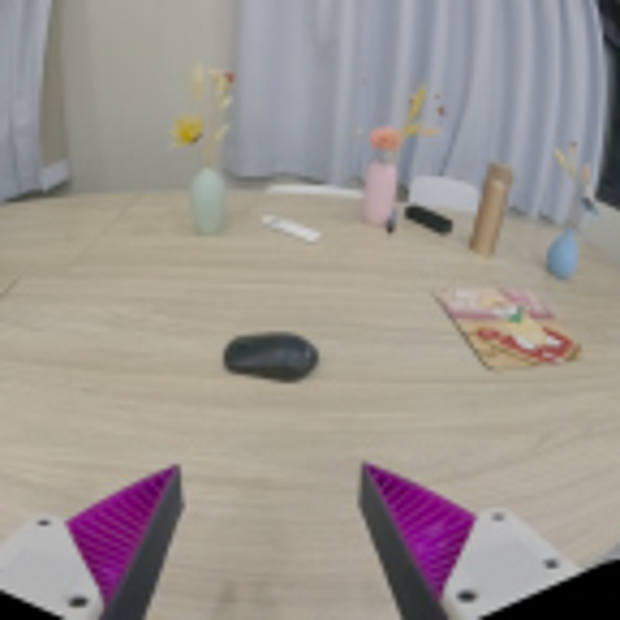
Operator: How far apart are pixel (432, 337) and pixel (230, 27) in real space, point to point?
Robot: around 123.8cm
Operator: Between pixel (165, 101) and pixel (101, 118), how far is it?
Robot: around 26.9cm
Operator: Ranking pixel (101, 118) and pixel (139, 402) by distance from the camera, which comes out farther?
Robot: pixel (101, 118)
